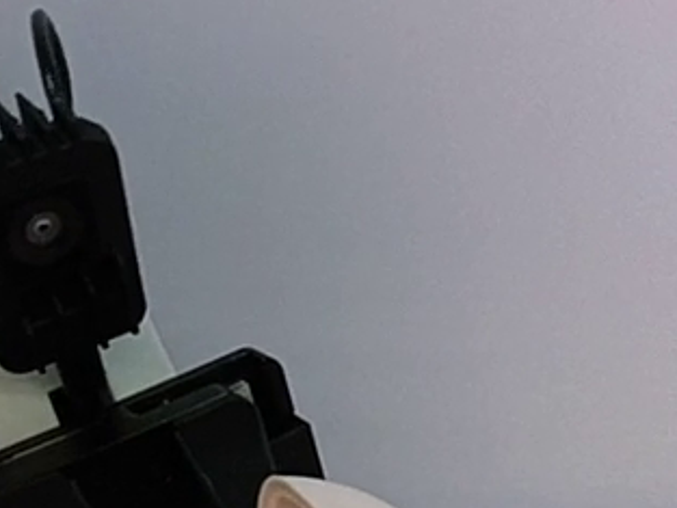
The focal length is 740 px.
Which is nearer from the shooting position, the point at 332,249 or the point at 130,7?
the point at 130,7

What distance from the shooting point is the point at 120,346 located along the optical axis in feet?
0.605

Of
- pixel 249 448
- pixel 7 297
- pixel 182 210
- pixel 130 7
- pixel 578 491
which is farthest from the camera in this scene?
pixel 578 491

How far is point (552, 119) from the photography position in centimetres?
51.1

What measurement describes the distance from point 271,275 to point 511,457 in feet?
0.883

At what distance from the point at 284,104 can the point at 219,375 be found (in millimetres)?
327

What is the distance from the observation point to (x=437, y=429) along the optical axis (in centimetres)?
59.3

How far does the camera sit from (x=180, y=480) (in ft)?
0.532

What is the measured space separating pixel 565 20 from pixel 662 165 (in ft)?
0.453

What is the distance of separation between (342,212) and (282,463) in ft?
1.144

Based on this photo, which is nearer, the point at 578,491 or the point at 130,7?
the point at 130,7

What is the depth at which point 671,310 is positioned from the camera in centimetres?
58.1

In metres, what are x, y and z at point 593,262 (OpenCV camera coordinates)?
(0.200, 0.006, 0.556)

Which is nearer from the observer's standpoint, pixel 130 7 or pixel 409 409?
pixel 130 7

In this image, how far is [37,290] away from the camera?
0.451 feet

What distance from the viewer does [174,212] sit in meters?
0.506

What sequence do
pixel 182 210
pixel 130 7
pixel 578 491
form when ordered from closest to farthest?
pixel 130 7
pixel 182 210
pixel 578 491

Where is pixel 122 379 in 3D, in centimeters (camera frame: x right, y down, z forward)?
(-5.6, 3.3, 18.5)

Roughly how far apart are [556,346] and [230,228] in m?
0.278

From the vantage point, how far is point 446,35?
482mm

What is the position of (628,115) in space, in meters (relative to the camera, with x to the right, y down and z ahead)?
(0.217, -0.101, 0.516)

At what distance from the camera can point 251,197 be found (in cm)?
50.8

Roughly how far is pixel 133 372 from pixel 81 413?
2.0 cm
